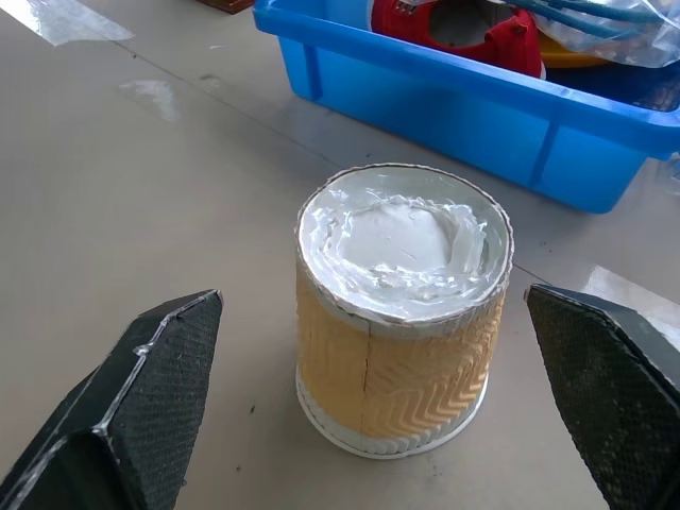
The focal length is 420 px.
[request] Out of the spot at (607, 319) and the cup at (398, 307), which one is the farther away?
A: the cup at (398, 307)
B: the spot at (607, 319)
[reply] A
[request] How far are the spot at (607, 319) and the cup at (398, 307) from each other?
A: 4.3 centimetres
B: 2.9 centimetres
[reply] A
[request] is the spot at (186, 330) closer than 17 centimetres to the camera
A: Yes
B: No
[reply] A
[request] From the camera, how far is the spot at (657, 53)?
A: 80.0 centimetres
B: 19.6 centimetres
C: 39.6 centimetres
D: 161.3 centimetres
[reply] B
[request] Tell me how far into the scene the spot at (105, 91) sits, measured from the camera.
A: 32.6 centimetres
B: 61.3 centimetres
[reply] A
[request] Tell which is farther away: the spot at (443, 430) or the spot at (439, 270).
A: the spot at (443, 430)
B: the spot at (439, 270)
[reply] A
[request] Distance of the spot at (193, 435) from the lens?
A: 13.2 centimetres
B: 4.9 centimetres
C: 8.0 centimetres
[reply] C
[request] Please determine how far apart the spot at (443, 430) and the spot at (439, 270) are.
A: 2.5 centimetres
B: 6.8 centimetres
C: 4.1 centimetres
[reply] B
